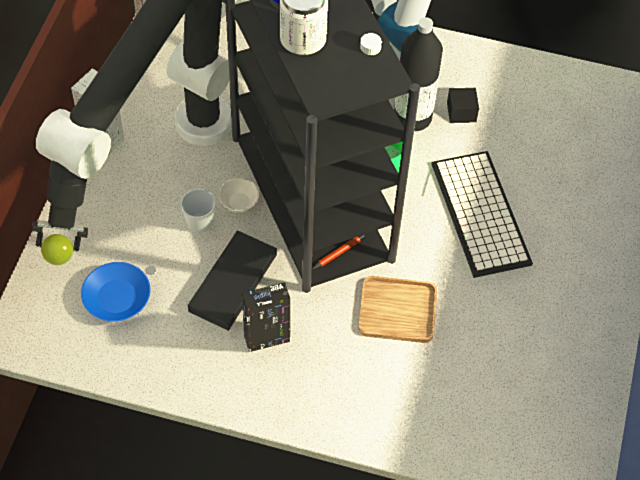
- Say the depth of the spot at pixel x=374, y=218.
a. 18 ft b. 9 ft
- b
- How far does the camera sit from the plate at x=115, y=291?
a. 25 ft b. 9 ft c. 15 ft
- b
- How far back from the lens is the tray at x=398, y=309?
a. 21 ft b. 9 ft c. 14 ft
- b
- Distance of the box at x=266, y=316 from the lens?
a. 8 ft b. 2 ft c. 1 ft d. 4 ft
- a
- Estimate the distance from the camera to the spot at pixel x=112, y=262.
a. 9 ft b. 2 ft c. 1 ft d. 4 ft
- a
- The bottle at x=421, y=71: more than 18 ft from the lens or not?
a. No b. Yes
- a
- The spot at pixel x=361, y=207 and the spot at pixel x=459, y=49: which one is nearer to the camera?
a. the spot at pixel x=361, y=207 b. the spot at pixel x=459, y=49
- a
- The spot at pixel x=256, y=244: more than 5.7 ft from the lens or not?
a. Yes b. No
- a
